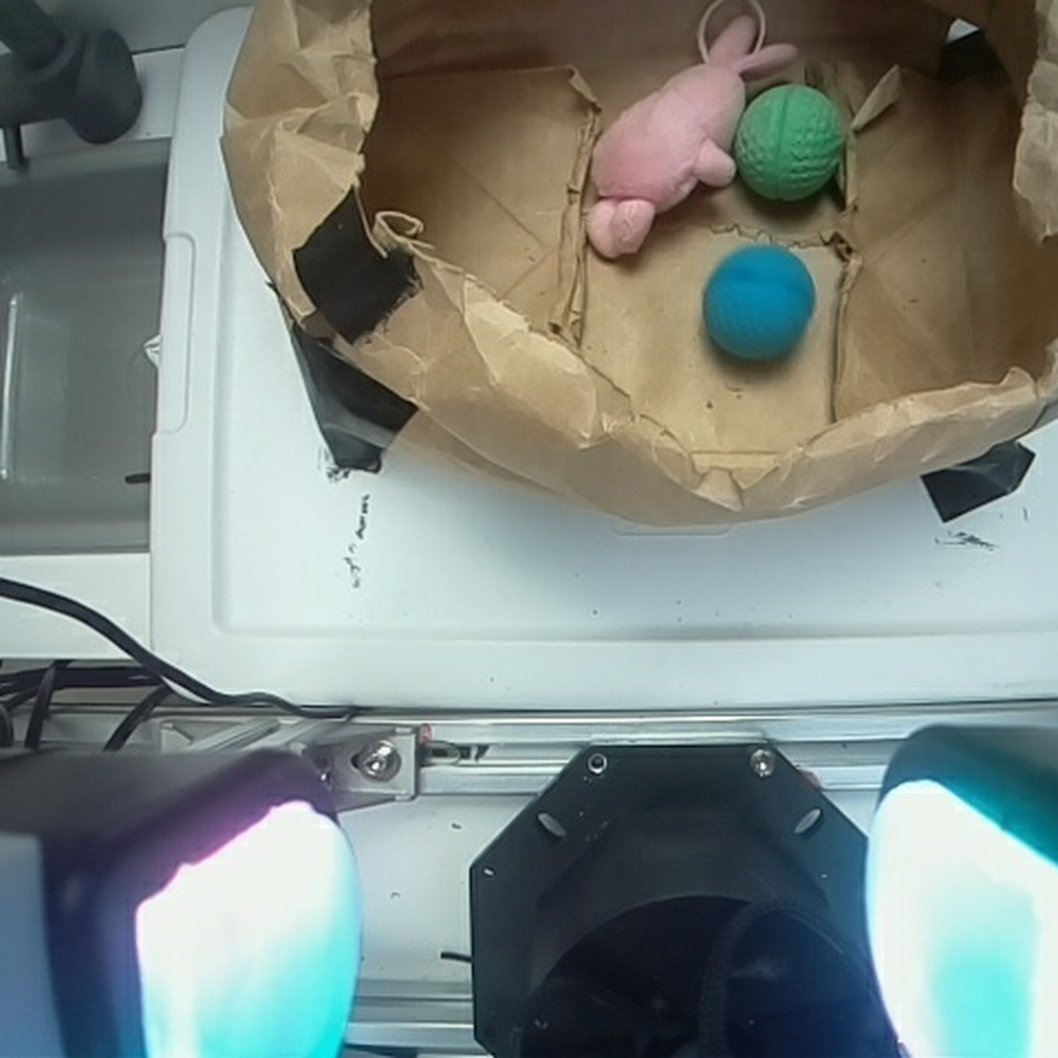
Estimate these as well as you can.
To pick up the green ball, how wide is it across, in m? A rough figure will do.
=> approx. 0.04 metres
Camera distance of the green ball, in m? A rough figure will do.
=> approx. 0.25 metres
